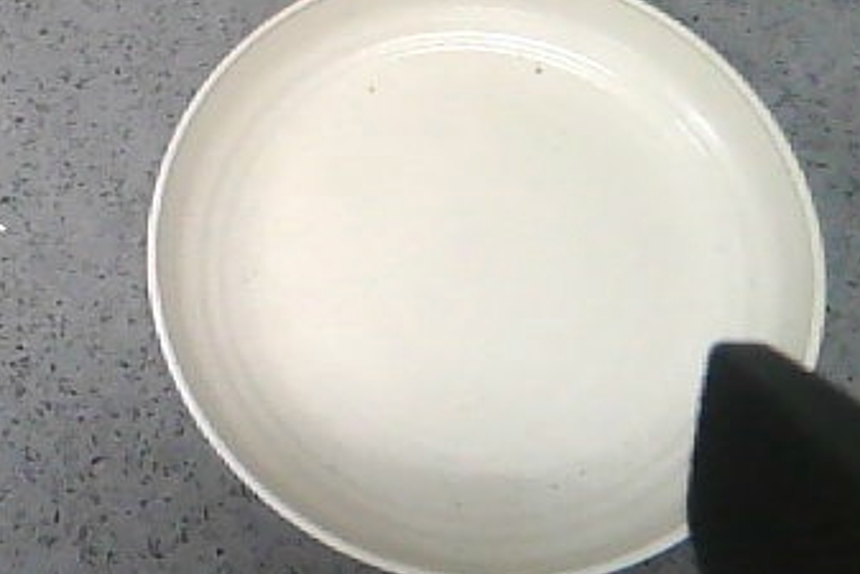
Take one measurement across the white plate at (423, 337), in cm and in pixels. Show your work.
Real size: about 19.1 cm
Endpoints: (289, 519), (661, 16)
Size in pixels = sqrt((661 - 289)^2 + (519 - 16)^2) = 626 px
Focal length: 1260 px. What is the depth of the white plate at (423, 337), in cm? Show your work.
Distance from the camera = focal length * real size / size in pixels = 1260 * 19.1 / 626 = 38.4 cm
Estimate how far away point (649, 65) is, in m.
0.40
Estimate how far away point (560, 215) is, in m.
0.39
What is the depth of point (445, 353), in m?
0.37
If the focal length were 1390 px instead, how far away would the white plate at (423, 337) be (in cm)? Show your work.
Distance from the camera = focal length * real size / size in pixels = 1390 * 19.1 / 626 = 42.4 cm
